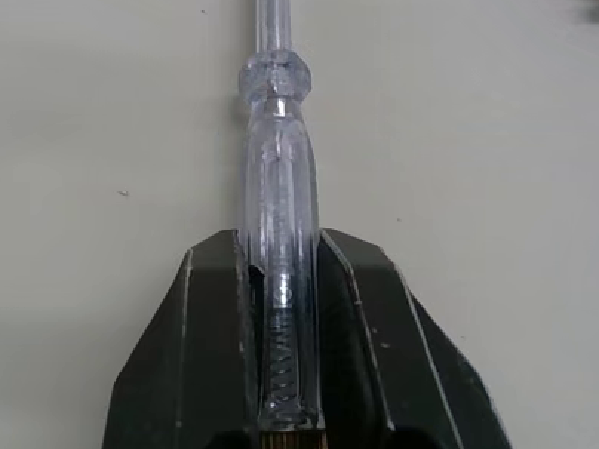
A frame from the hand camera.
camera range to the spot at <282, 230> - 9.9 cm
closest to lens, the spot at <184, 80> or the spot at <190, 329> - the spot at <190, 329>
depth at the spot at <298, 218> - 10.1 cm
